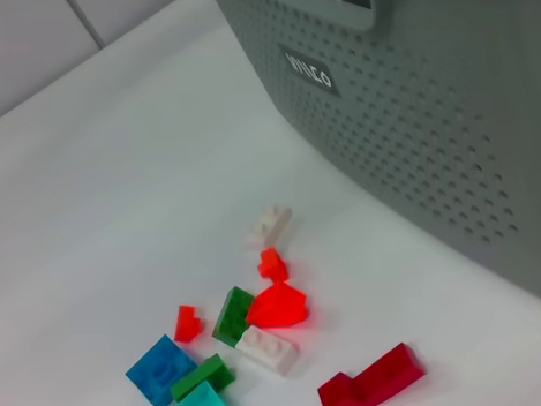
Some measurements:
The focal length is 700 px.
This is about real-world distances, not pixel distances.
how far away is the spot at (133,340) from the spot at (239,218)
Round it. 4 inches
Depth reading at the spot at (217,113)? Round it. 23 inches
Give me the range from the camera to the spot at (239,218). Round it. 19 inches
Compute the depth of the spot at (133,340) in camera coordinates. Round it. 17 inches
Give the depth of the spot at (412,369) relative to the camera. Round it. 13 inches
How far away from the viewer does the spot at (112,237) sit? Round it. 21 inches
